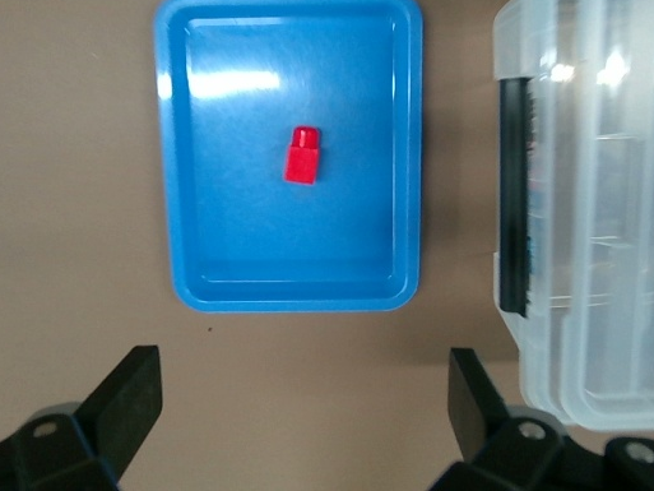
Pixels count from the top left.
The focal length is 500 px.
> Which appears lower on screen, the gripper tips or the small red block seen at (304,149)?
the gripper tips
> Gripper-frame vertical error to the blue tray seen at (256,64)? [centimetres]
16.2 cm up
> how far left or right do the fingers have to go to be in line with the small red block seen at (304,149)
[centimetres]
2.2 cm left
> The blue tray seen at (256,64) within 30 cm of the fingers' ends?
no
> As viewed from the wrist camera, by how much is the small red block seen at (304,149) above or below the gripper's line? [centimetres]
7.3 cm up
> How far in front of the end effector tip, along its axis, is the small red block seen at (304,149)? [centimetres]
roughly 34.3 cm
